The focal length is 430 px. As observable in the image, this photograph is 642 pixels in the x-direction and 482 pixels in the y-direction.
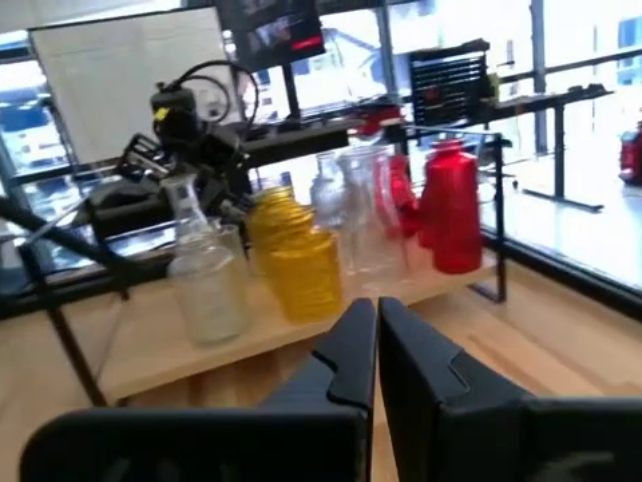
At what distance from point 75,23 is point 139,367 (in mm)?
2795

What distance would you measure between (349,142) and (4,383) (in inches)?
36.93

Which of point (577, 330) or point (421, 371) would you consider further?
point (577, 330)

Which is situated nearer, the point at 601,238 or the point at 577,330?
the point at 577,330

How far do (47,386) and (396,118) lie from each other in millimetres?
2360

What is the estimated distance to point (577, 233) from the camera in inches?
109.23

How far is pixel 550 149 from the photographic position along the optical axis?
11.638ft

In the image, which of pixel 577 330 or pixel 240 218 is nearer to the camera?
pixel 577 330

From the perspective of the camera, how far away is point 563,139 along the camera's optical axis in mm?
3234

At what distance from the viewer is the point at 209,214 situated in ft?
1.86

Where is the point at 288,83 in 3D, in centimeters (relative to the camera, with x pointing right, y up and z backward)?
(-11.9, 57.6, -159.6)

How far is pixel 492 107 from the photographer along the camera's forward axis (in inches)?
103.17

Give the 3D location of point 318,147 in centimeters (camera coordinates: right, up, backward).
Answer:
(-0.4, 24.6, -115.5)

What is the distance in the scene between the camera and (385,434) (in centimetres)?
32.5

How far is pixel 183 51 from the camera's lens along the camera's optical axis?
2.60m

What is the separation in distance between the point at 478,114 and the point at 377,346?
2.80m

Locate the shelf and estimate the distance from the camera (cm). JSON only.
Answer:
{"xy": [166, 360], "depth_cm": 39.5}

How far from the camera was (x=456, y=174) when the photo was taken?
43.1 centimetres
